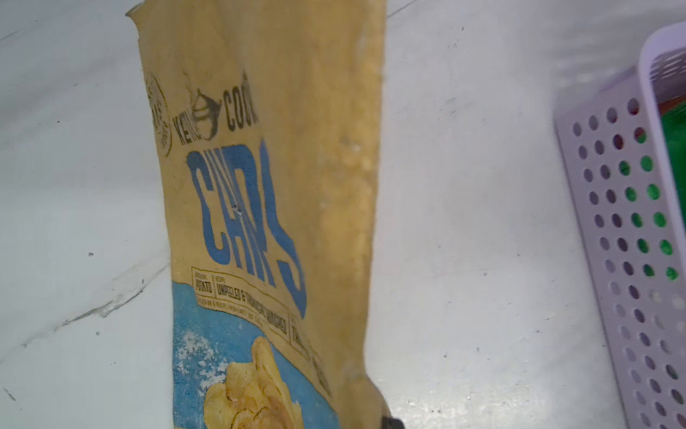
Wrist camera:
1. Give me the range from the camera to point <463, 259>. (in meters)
0.255
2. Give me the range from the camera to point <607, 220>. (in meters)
0.238
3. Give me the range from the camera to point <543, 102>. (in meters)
0.263
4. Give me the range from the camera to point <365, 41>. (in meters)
0.065
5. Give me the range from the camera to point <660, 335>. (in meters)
0.216
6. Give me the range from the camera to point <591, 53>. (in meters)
0.268
